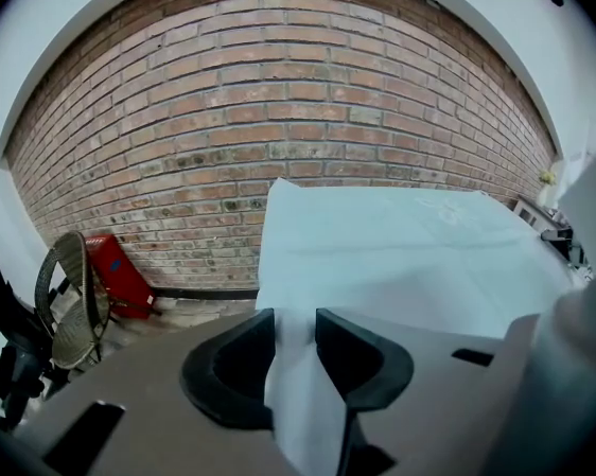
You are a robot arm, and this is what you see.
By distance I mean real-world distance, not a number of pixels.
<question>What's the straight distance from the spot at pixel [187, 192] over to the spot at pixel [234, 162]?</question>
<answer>0.214 meters</answer>
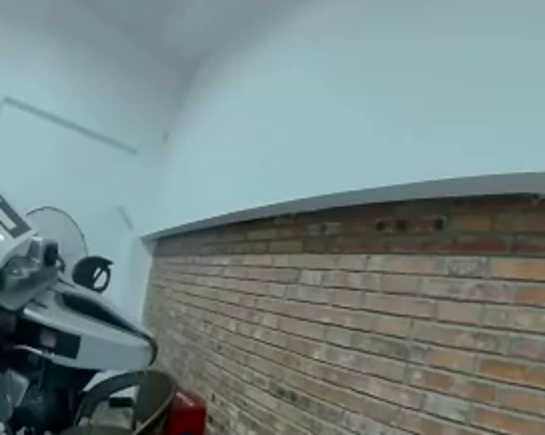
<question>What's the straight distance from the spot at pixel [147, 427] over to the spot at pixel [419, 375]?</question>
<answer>1.058 meters</answer>
